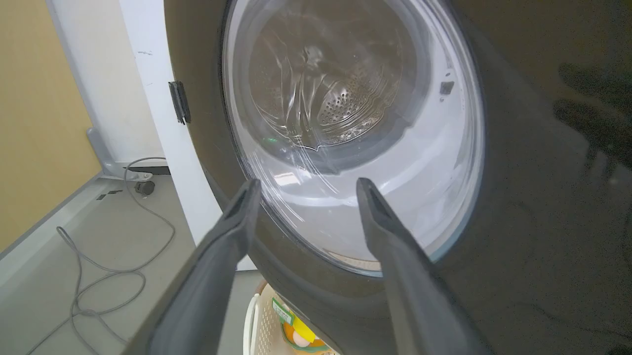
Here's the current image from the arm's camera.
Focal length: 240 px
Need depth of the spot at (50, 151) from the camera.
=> Around 72.3 cm
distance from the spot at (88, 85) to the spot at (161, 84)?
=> Around 73.8 cm
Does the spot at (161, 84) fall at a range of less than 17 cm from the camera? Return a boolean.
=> False
